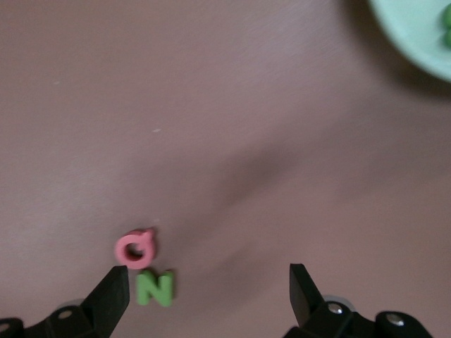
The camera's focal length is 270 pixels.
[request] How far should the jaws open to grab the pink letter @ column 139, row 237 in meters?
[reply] 0.036 m
